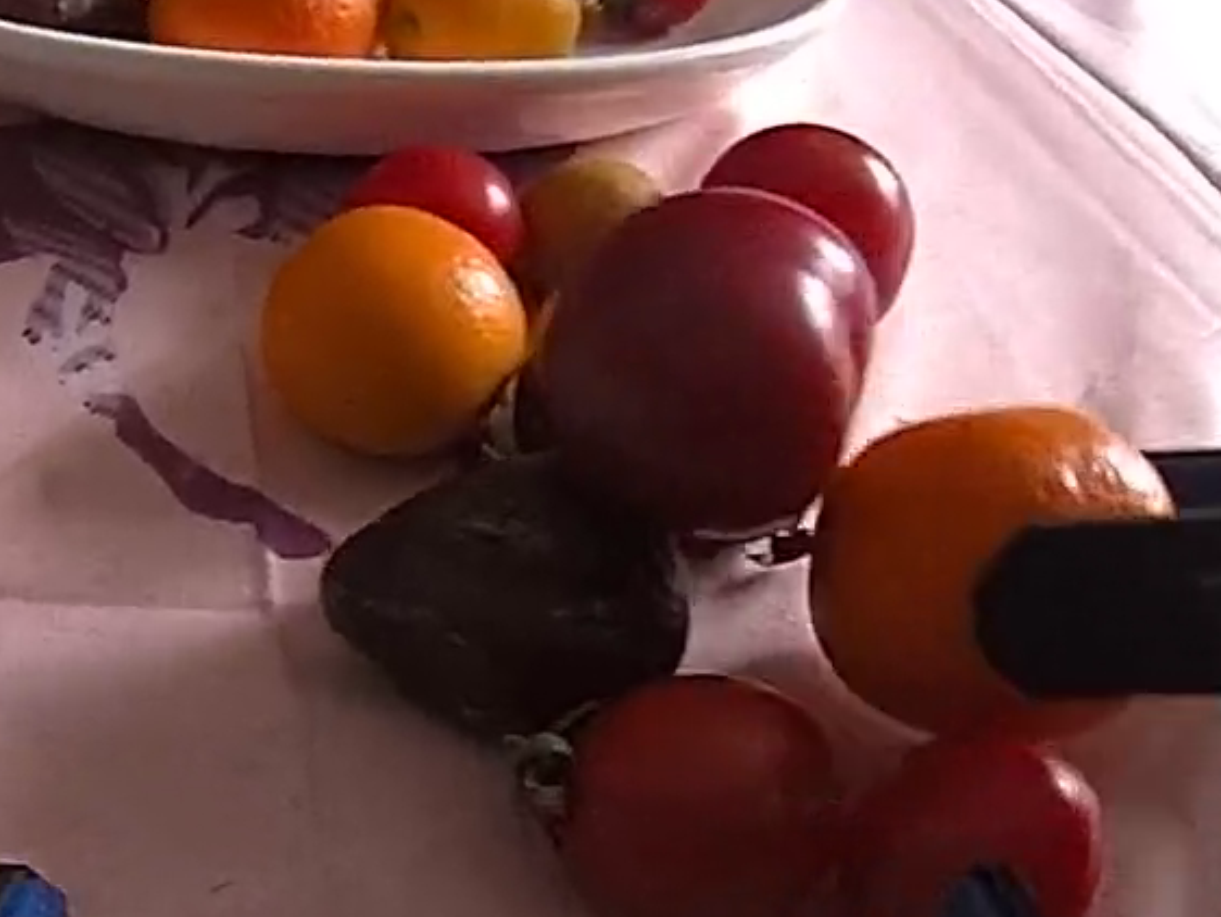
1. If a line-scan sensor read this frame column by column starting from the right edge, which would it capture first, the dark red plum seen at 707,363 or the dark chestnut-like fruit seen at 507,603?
the dark red plum
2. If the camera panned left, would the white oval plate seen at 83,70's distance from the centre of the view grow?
no
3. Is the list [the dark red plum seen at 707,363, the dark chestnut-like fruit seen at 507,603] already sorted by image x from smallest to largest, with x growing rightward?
no
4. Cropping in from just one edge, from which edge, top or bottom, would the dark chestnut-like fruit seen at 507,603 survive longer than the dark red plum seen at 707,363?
top
